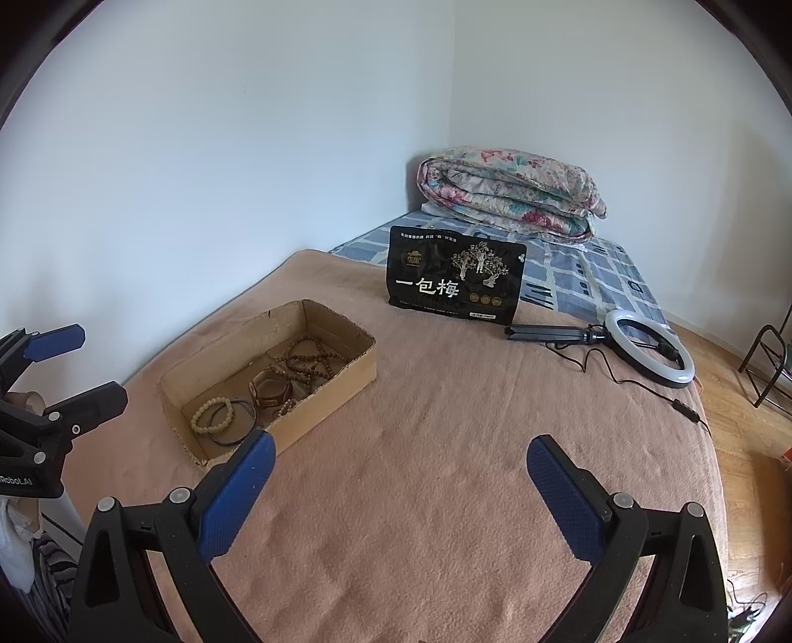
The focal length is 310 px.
Which half of the photo should I crop off to keep the part of the cardboard box seen at 221,369, left or right?
right

Is a rightward sweep from the image centre the one that risks meeting the cardboard box seen at 221,369?
no

